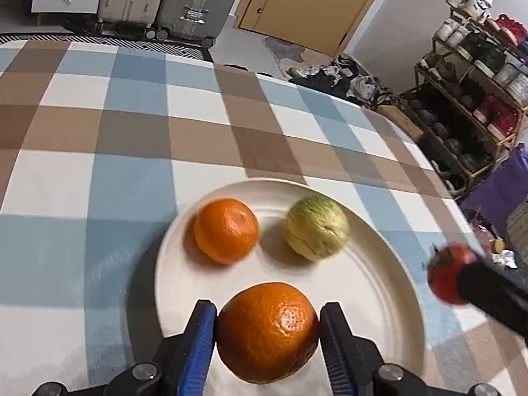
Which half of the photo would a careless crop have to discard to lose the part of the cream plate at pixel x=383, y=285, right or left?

right

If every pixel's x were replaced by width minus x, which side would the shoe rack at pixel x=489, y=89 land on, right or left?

left

